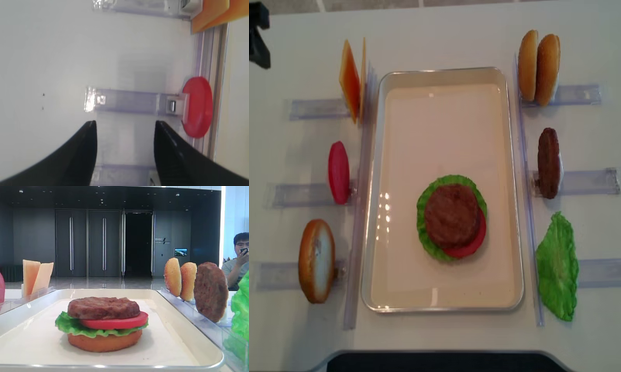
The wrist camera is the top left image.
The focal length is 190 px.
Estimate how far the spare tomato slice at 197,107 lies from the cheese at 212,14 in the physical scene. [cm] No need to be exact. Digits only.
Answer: 12
